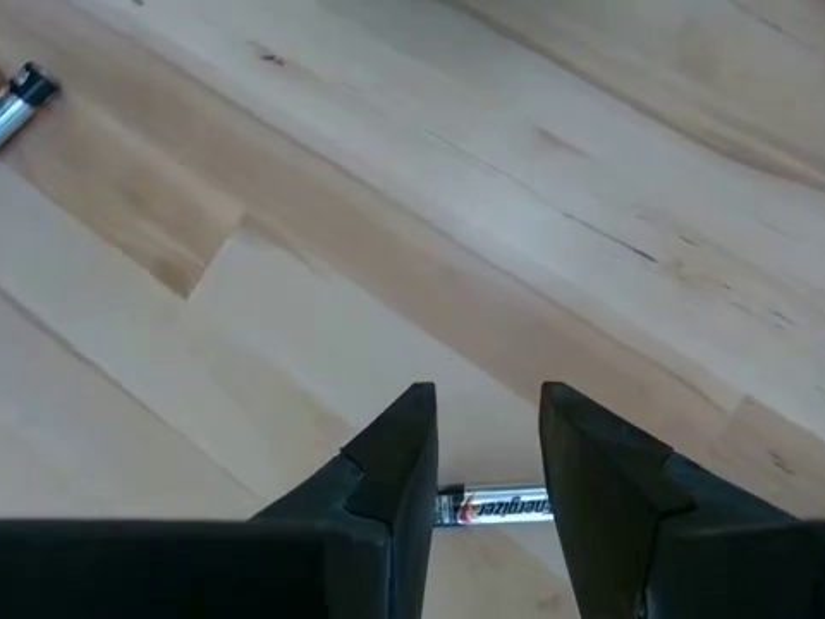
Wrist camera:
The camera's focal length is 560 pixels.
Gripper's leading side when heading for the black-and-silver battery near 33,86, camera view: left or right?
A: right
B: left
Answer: B
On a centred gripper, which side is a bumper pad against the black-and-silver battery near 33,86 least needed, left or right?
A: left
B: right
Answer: B
